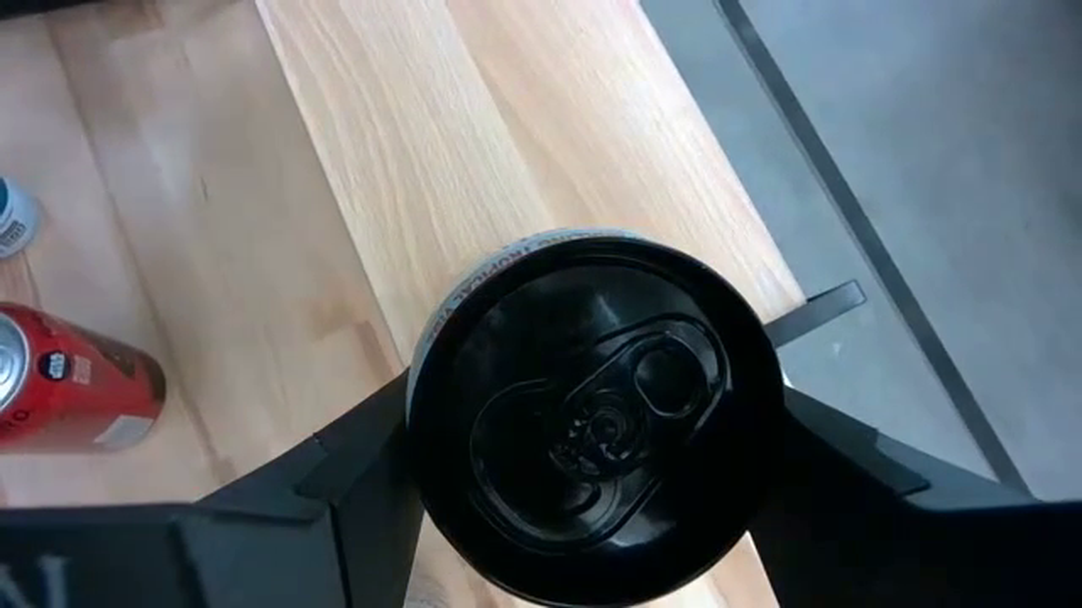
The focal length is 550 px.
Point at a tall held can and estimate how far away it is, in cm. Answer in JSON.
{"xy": [575, 429], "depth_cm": 7.5}
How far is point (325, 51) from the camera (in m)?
0.263
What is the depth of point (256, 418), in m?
0.345
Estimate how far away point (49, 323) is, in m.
0.241
